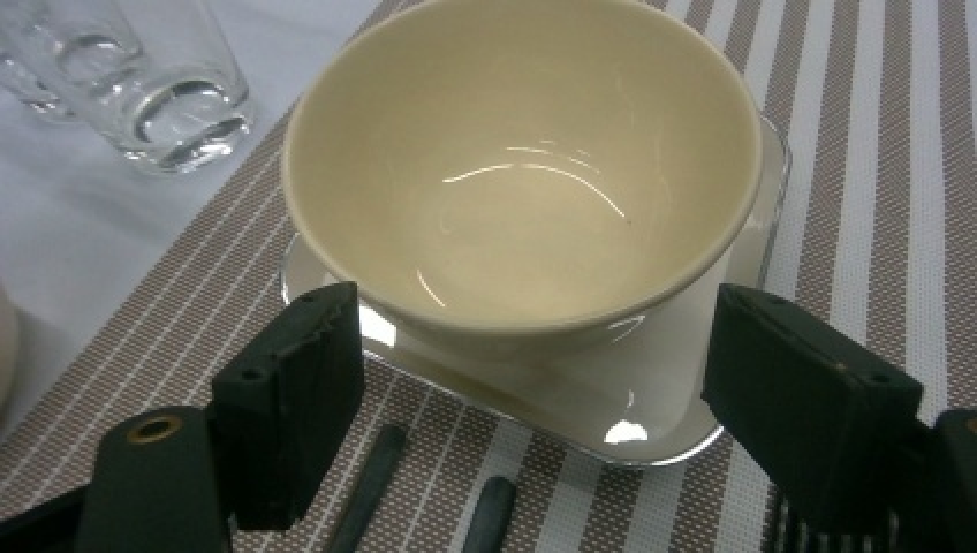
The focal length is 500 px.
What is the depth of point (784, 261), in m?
0.179
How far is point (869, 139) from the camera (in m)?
0.205
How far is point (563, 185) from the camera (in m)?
0.193
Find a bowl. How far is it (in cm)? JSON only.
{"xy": [519, 173], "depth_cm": 19.4}
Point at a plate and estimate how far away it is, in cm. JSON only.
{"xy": [646, 404], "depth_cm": 15.5}
